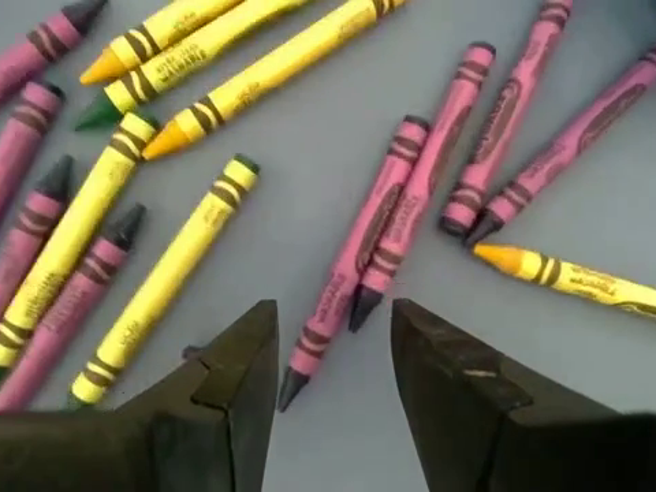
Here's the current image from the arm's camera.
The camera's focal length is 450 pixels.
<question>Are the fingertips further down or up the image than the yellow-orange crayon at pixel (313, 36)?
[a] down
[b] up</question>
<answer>[a]</answer>
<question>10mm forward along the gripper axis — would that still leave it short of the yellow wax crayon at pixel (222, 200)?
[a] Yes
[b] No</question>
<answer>[a]</answer>
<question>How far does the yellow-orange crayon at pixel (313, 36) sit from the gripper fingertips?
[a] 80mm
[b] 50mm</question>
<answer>[a]</answer>
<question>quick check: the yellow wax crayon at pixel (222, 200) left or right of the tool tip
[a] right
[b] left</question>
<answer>[b]</answer>
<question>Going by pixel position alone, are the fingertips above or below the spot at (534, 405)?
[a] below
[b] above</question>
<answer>[b]</answer>
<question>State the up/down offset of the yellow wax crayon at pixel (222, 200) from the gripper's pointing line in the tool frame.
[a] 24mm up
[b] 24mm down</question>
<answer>[a]</answer>
